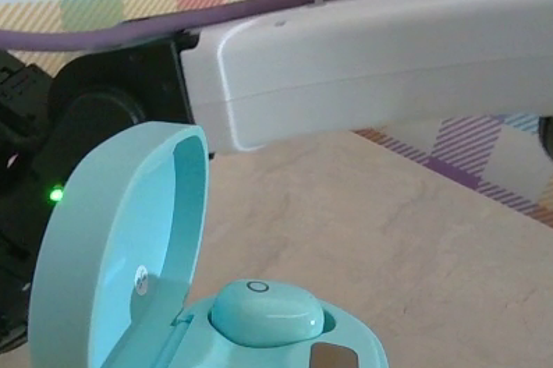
To put the lid at the image centre by sliding the object itself, should it move right or left? Right.
Subtracting the camera distance of the lid from that of the tiny rounded pale-blue earbud at pixel (259, 314), is the result negative or positive? Positive.
Picture this frame reflected across its vertical center line. On which side of the tiny rounded pale-blue earbud at pixel (259, 314), left or right, does the lid land? Right.
Rebuilding this photo as paper cutout layers, should the lid be placed in front of the tiny rounded pale-blue earbud at pixel (259, 314)? Yes.
